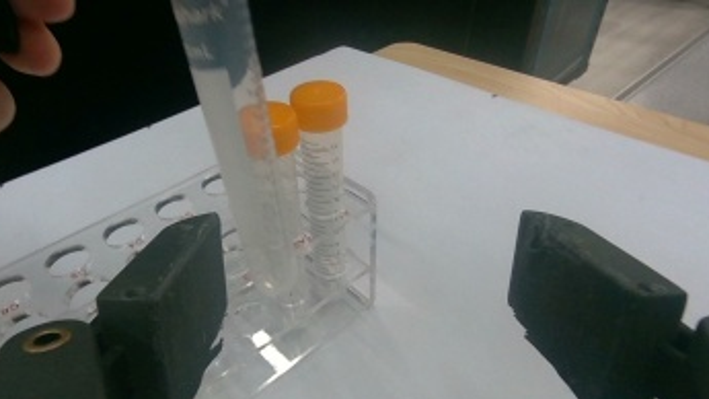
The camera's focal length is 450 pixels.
1. What's the camera depth reading for the orange cap at (319,105)? (Unit: metres) Tell me briefly.
0.155 m or so.
2. Could you tell me the width of the orange cap at (319,105)? (Unit: metres) Tell me briefly.
Roughly 0.019 m.
